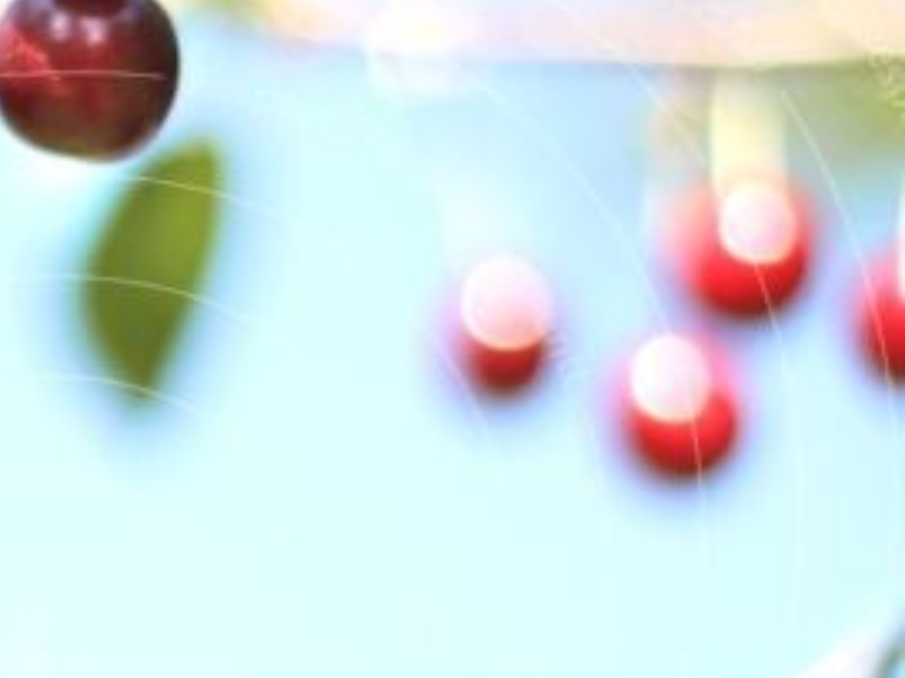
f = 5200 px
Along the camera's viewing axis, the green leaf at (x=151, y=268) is 462 mm out.
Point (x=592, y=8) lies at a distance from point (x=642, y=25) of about 8 mm.
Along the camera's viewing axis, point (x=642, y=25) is 479 mm out.
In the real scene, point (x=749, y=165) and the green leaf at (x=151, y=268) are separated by 67 mm, point to point.
